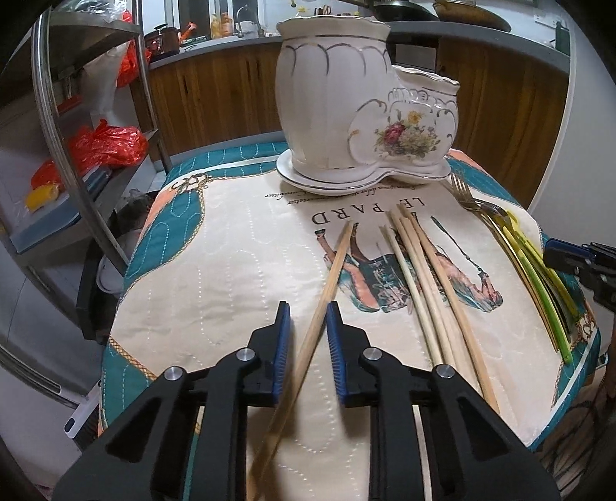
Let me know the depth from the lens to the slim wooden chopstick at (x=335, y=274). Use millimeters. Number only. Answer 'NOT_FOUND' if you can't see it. 146
